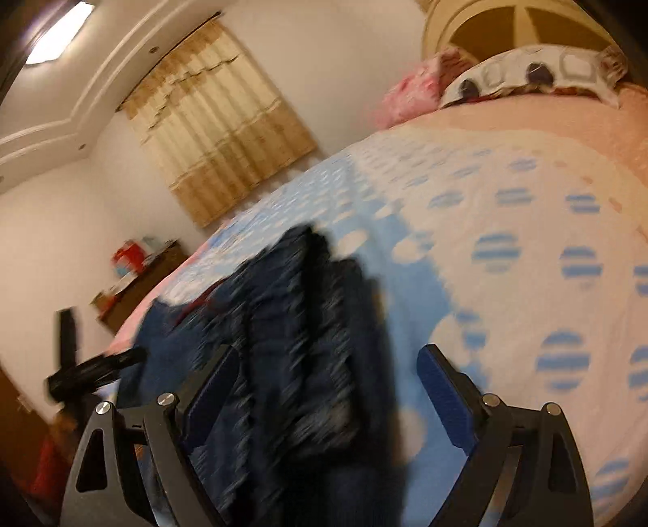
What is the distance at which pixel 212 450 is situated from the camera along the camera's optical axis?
0.104 meters

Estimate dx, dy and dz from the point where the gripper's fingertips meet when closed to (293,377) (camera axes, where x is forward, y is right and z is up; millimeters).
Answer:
(-16, -17, -10)

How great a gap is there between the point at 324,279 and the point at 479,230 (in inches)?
4.20

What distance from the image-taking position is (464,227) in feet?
0.481

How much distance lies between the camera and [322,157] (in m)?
2.140

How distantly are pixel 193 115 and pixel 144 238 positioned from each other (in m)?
1.528

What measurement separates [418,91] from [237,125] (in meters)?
1.791

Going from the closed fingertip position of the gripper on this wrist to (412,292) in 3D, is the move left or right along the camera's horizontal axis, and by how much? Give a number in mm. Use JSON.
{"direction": "right", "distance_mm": 47}

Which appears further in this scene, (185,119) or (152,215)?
(152,215)

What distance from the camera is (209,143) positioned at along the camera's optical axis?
1.973 metres

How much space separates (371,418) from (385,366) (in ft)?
0.088

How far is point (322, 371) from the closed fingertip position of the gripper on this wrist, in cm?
1.9

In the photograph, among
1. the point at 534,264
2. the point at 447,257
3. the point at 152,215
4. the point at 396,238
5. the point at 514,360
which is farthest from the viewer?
the point at 152,215

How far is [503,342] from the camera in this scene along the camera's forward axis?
0.083m

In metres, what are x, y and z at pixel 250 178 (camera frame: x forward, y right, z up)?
(2.169, -0.720, 0.968)

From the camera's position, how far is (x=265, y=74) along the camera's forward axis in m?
1.683

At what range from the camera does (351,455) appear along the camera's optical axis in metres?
0.082

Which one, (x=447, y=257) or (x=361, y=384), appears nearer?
(x=361, y=384)

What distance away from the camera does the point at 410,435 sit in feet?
0.268

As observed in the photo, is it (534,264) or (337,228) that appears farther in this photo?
(337,228)

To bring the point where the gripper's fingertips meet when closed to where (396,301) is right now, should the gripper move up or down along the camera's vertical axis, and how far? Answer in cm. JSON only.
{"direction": "up", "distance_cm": 2.5}

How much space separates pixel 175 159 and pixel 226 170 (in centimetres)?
63.7

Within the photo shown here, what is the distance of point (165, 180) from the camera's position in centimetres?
212.9

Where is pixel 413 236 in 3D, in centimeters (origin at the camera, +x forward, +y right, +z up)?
(17.2, 6.3, 3.2)

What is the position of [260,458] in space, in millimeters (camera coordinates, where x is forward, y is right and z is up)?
(89, -30, -80)

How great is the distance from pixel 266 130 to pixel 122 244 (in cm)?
214.0

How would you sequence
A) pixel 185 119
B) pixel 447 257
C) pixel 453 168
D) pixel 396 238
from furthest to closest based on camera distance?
pixel 185 119, pixel 453 168, pixel 396 238, pixel 447 257
